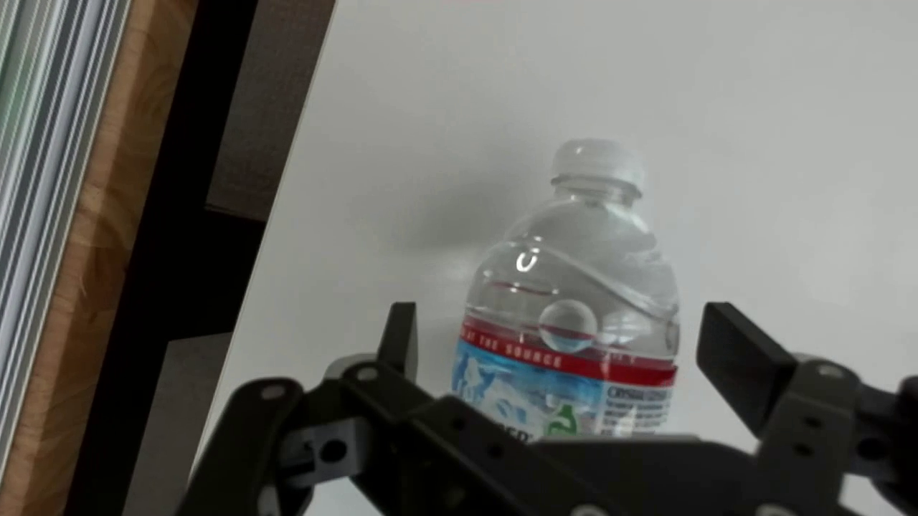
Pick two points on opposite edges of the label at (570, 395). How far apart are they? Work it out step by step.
Physical size: about 6.0 cm
Endpoints: (453, 369), (665, 416)
Apparent size = sqrt((665 - 453)^2 + (416 - 369)^2) = 217 px
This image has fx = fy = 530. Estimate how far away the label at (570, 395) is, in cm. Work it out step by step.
Distance from the camera = focal length * physical size / apparent size = 530 * 6.0 / 217 = 14.7 cm
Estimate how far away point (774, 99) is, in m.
0.18
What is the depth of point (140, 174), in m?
0.31
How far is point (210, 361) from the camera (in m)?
1.08
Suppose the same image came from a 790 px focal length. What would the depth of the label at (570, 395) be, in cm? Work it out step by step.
Distance from the camera = focal length * physical size / apparent size = 790 * 6.0 / 217 = 21.8 cm
